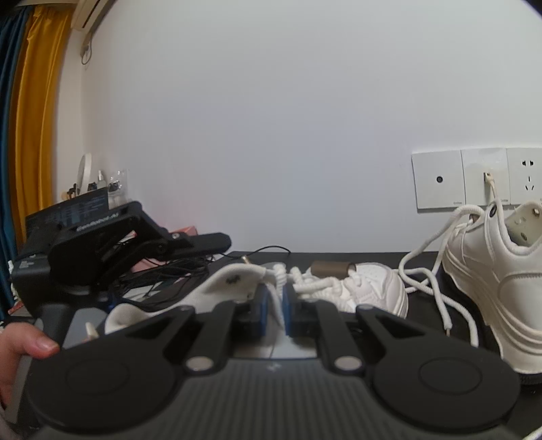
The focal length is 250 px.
nearer the camera, the spot at (459, 360) or the spot at (80, 150): spot at (459, 360)
the spot at (262, 101) observed depth (centimeters): 45.7
the spot at (80, 150) ↔ the spot at (368, 31) distance (centimeters): 145.0
more distant: the spot at (355, 27) or the spot at (83, 198): spot at (83, 198)
dist the spot at (83, 198) to the spot at (355, 27) (centimeters): 68.3
point-to-point distance the spot at (398, 195)–the spot at (262, 101) (centimeters): 31.4
camera range to the spot at (398, 195) (centimeters): 37.0
